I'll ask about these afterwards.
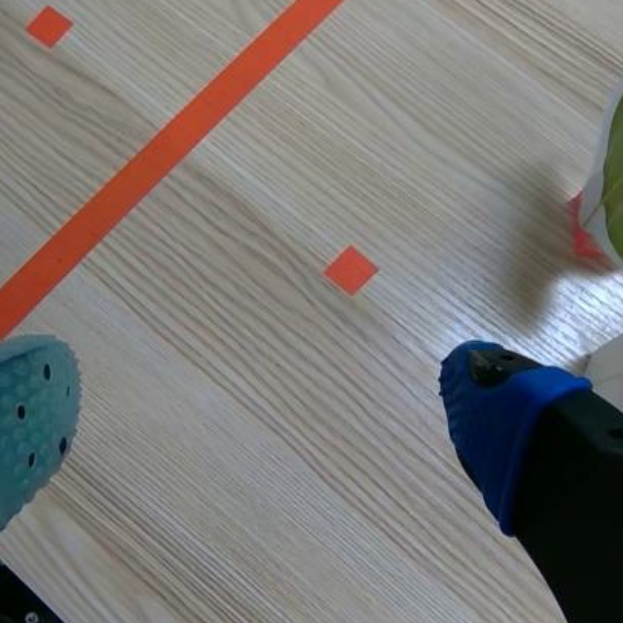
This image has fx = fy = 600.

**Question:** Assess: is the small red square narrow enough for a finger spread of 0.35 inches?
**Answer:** No

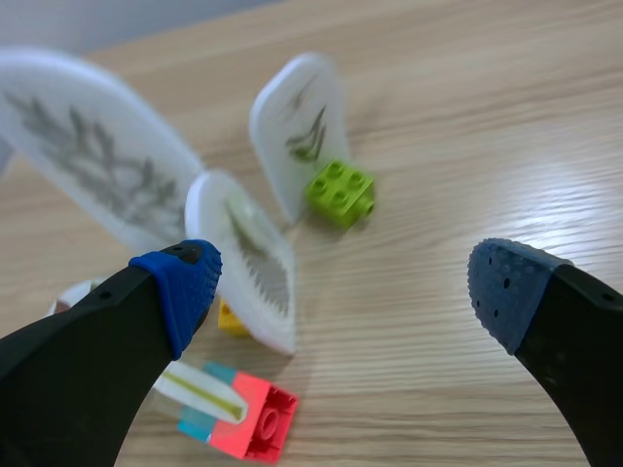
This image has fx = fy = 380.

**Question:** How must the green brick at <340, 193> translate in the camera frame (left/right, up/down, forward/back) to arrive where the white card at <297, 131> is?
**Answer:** Left by 1.0 inches, up by 1.1 inches, back by 1.1 inches

